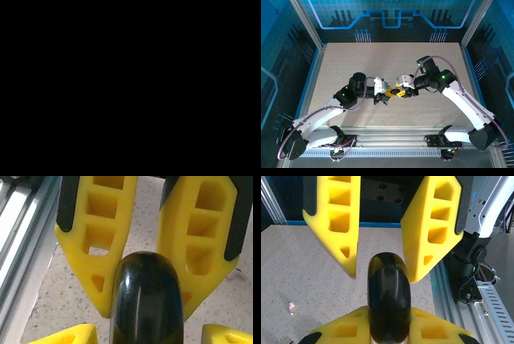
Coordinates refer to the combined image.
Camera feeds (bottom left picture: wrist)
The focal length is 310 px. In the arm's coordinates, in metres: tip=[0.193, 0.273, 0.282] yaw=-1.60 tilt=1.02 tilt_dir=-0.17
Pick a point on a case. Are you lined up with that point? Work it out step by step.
Case: at (146, 328)
Where the gripper would land if lowered straight down: (149, 339)
Gap right in the picture ≈ -0.004 m
Gap up in the picture ≈ -0.001 m
Picture right, in the arm's axes = (cos(yaw), sin(yaw)) = (cos(-1.60), sin(-1.60)) = (-0.029, -1.000)
Picture up, in the arm's axes = (-sin(yaw), cos(yaw)) = (1.000, -0.029)
Move = gap right * picture right + gap up * picture up = -0.004 * (-0.029, -1.000) + (-0.001) * (1.000, -0.029) = (-0.001, 0.004) m
Goal = tip + move = (0.193, 0.273) + (-0.001, 0.004) = (0.192, 0.277) m
Distance to move = sqrt((-0.001)^2 + 0.004^2) = 0.004 m
Lined up (within 0.02 m)? 0.004 < 0.02, so yes
